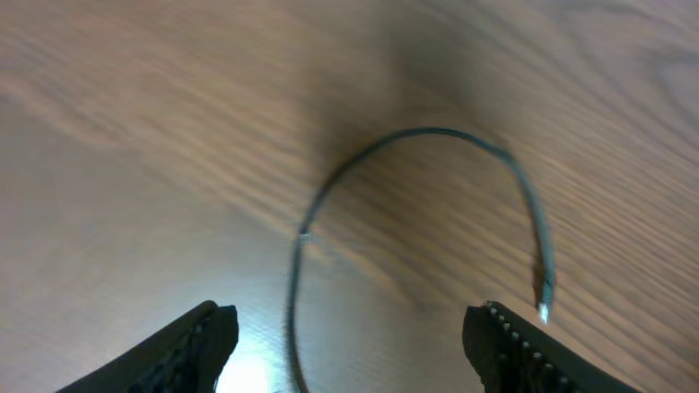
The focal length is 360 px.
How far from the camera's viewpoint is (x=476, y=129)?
25.6 centimetres

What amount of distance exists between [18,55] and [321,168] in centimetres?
21.4

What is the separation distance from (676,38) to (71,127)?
1.479ft

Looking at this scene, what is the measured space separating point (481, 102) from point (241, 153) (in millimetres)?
174

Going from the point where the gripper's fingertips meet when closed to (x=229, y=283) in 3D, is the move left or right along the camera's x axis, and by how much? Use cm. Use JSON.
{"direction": "left", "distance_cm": 7.8}

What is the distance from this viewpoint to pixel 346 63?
252 millimetres

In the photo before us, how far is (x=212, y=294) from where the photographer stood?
0.23m

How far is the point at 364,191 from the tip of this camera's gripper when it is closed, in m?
0.15

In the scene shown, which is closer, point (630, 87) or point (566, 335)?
point (566, 335)

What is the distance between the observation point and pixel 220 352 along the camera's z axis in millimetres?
96

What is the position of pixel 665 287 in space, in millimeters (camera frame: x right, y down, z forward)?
(229, 66, 256)

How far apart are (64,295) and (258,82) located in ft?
0.60

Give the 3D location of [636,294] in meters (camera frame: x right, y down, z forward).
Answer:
(0.205, 0.070, 0.253)

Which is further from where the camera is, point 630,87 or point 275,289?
point 630,87

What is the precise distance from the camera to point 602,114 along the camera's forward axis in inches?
10.47

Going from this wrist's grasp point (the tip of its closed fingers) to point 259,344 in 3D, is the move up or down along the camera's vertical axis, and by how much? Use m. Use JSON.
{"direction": "down", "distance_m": 0.061}

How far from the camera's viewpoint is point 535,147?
0.26 meters

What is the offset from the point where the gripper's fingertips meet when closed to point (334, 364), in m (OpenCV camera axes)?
(-0.010, 0.075, 0.135)

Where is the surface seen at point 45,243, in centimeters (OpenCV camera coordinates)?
(-19.4, 3.0, 22.2)

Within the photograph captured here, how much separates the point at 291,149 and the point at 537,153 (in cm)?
17.8

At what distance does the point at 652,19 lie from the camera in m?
0.28

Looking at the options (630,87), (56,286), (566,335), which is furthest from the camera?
(630,87)

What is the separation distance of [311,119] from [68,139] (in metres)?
0.16

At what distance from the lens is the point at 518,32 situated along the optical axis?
267mm

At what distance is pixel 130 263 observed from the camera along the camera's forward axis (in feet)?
0.74

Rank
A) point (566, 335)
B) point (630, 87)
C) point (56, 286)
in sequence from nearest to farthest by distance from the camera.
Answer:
point (56, 286) → point (566, 335) → point (630, 87)
